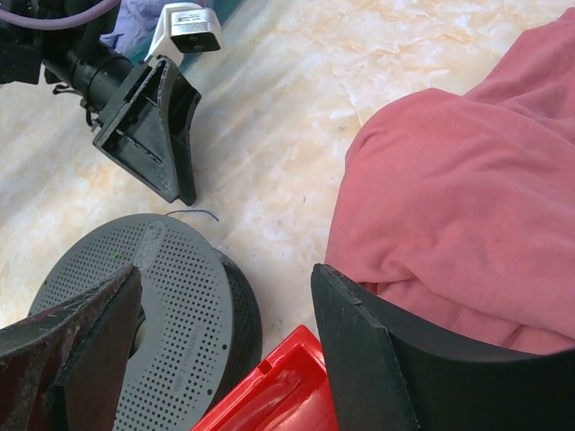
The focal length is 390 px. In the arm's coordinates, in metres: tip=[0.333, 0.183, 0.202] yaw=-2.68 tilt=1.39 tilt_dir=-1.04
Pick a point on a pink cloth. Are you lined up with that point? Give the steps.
Pink cloth: at (474, 228)
Going straight down, the gripper lands at: (292, 332)
Offset right in the picture ≈ 0.118 m
Offset up in the picture ≈ 0.058 m
Picture right, in the arm's axes = (cos(yaw), sin(yaw)) = (cos(-2.68), sin(-2.68)) = (-0.895, -0.445)
Picture up, in the arm's axes = (-sin(yaw), cos(yaw)) = (0.445, -0.895)
Move = offset right × picture right + offset up × picture up = 0.118 × (-0.895, -0.445) + 0.058 × (0.445, -0.895) = (-0.080, -0.104) m
New position = tip + move = (0.333, 0.183) + (-0.080, -0.104) = (0.253, 0.079) m
Distance to move = √((-0.080)² + (-0.104)²) = 0.131 m
Lined up (within 0.02 m)? 0.131 ≥ 0.02, so no
